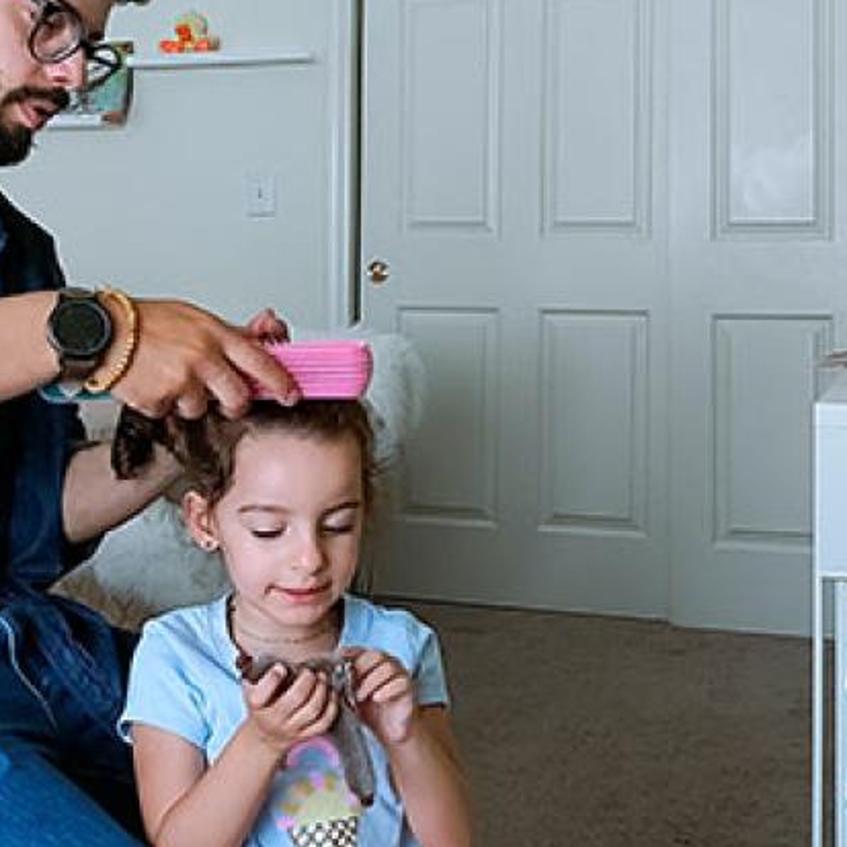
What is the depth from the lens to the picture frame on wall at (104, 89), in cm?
448.4
